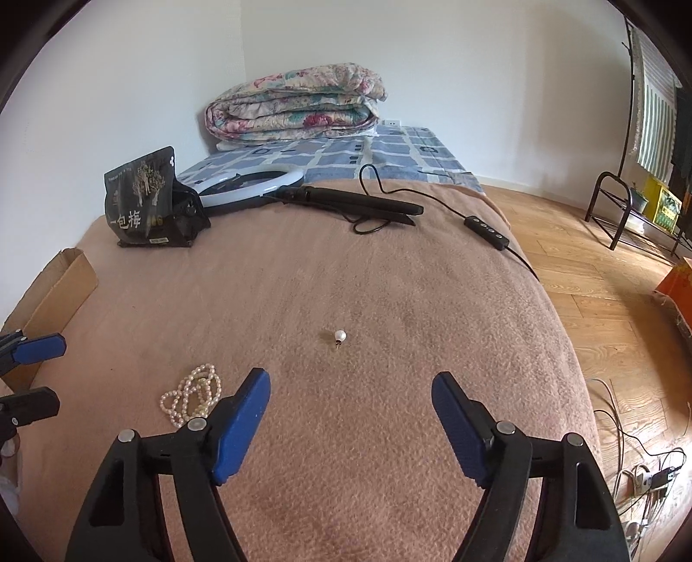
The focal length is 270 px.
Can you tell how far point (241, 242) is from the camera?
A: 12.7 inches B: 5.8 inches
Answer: A
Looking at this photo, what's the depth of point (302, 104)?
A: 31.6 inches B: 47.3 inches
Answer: A
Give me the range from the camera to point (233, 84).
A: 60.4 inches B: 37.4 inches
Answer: B
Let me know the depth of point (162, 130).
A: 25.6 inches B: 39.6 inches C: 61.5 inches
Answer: A
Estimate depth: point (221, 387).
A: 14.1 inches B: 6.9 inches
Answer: B
